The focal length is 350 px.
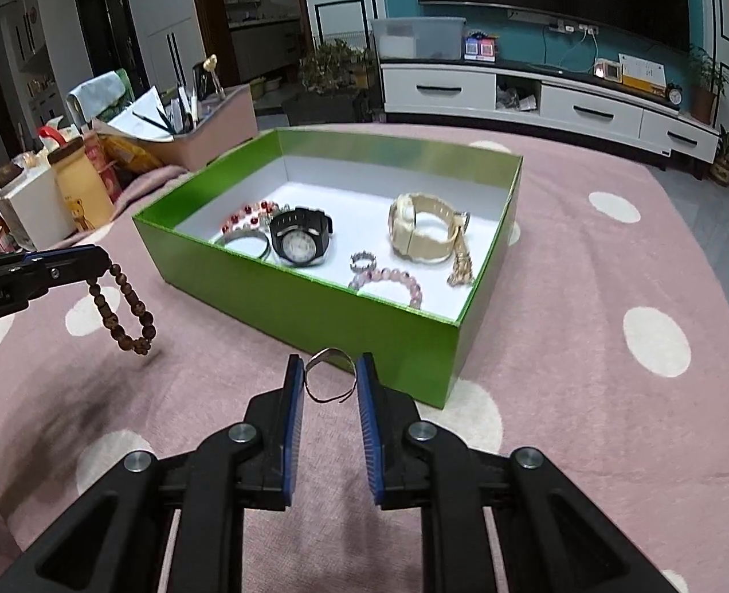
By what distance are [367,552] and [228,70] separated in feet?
10.001

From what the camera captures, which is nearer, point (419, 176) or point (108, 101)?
point (419, 176)

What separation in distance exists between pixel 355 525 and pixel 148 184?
1.739 feet

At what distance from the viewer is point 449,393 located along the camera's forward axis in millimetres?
186

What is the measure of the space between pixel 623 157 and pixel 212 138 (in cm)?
199.6

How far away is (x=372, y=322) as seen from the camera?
0.543 feet

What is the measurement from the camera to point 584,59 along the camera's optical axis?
1.362 m

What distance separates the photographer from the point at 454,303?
9.78 inches

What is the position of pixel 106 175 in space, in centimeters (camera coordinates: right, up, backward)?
(-42.4, 19.6, -44.3)

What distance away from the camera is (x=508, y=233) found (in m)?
0.253

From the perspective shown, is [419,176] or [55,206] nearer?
[419,176]

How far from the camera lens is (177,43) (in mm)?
1974

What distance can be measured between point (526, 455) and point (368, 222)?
288 millimetres

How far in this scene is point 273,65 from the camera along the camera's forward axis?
2.941m

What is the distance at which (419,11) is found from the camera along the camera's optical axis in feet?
4.938

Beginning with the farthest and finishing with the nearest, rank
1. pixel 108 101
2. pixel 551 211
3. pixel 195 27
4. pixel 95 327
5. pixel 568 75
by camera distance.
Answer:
pixel 195 27 → pixel 568 75 → pixel 108 101 → pixel 551 211 → pixel 95 327

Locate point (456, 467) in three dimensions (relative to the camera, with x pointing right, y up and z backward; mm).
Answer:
(20, -36, -67)

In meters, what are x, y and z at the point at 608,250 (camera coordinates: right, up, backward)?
(0.236, 0.040, -0.278)

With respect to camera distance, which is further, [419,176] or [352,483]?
[419,176]

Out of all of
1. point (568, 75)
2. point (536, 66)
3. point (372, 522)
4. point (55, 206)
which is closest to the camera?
point (372, 522)

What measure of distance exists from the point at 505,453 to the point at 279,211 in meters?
0.288

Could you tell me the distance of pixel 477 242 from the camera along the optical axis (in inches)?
11.68

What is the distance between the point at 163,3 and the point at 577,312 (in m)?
3.229
